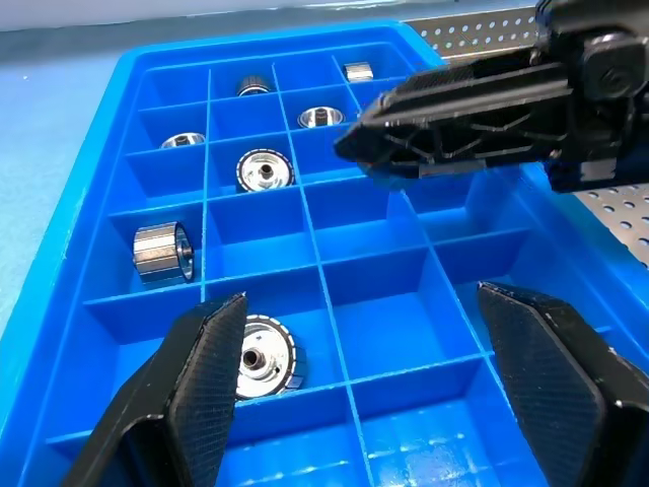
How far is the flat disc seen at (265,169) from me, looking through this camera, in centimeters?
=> 23.4 cm.
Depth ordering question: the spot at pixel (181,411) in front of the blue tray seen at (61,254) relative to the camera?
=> Yes.
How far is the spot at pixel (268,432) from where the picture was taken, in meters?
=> 0.161 m.
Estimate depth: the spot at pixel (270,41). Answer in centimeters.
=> 28.9 cm.
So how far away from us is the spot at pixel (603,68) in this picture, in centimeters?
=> 11.3 cm.
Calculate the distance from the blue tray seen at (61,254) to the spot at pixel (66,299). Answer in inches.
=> 0.7 in.
